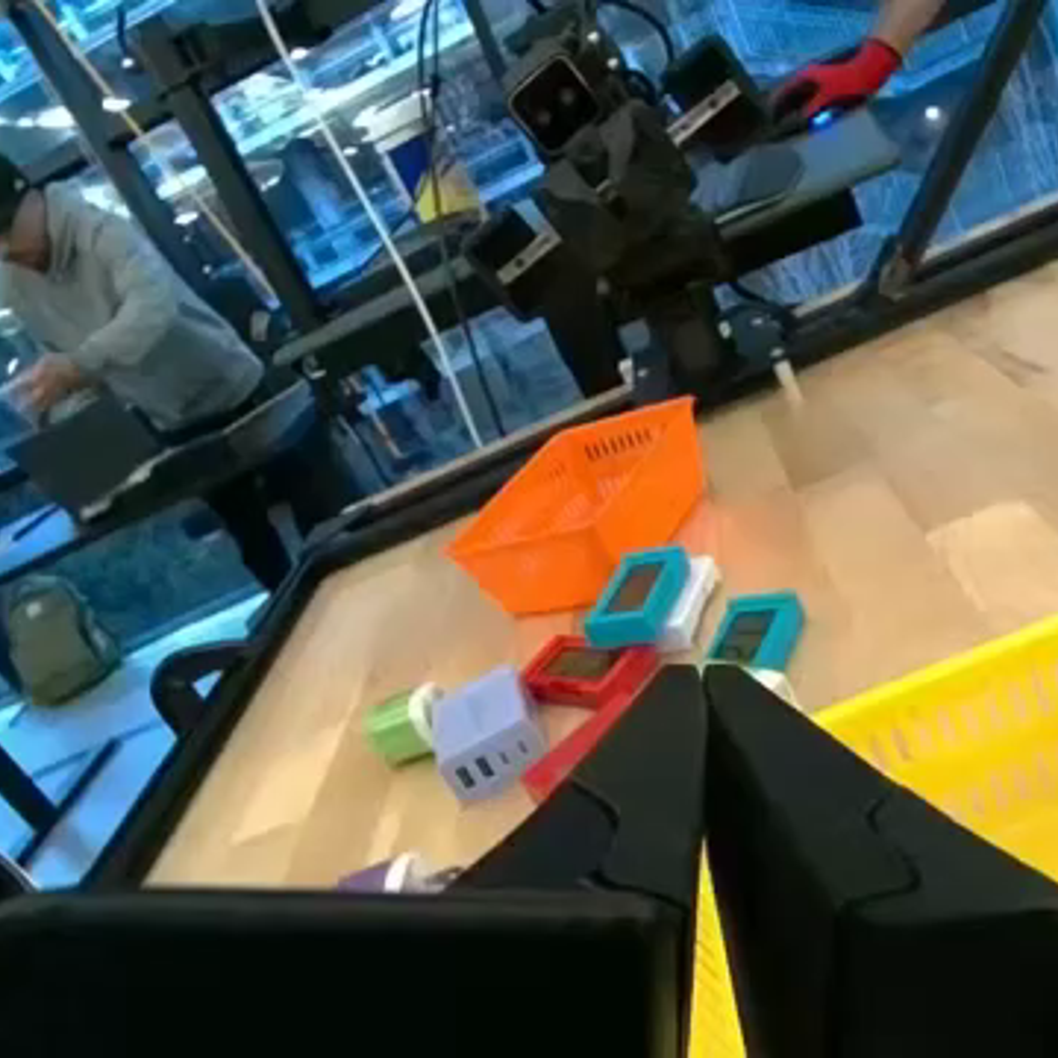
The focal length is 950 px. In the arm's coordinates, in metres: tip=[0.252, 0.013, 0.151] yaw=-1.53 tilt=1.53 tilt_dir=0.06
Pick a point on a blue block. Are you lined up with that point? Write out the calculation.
Blue block: pixel (489, 736)
Going straight down, the gripper lands: below the picture
Offset right in the picture ≈ -0.130 m
Offset up in the picture ≈ 0.256 m
Picture right, in the arm's axes = (cos(yaw), sin(yaw)) = (cos(-1.53), sin(-1.53)) = (0.041, -0.999)
Picture up, in the arm's axes = (-sin(yaw), cos(yaw)) = (0.999, 0.041)
Move = offset right × picture right + offset up × picture up = -0.130 × (0.041, -0.999) + 0.256 × (0.999, 0.041) = (0.250, 0.140) m
New position = tip + move = (0.252, 0.013) + (0.250, 0.140) = (0.502, 0.153) m
Length of the move = √(0.250² + 0.140²) = 0.287 m
Lined up (within 0.02 m)? 0.287 ≥ 0.02, so no
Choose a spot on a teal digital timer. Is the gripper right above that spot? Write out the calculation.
Teal digital timer: pixel (627, 618)
Going straight down, the gripper lands: below the picture
Offset right in the picture ≈ -0.060 m
Offset up in the picture ≈ 0.299 m
Picture right, in the arm's axes = (cos(yaw), sin(yaw)) = (cos(-1.53), sin(-1.53)) = (0.041, -0.999)
Picture up, in the arm's axes = (-sin(yaw), cos(yaw)) = (0.999, 0.041)
Move = offset right × picture right + offset up × picture up = -0.060 × (0.041, -0.999) + 0.299 × (0.999, 0.041) = (0.296, 0.072) m
New position = tip + move = (0.252, 0.013) + (0.296, 0.072) = (0.548, 0.085) m
Length of the move = √(0.296² + 0.072²) = 0.305 m
Lined up (within 0.02 m)? 0.305 ≥ 0.02, so no
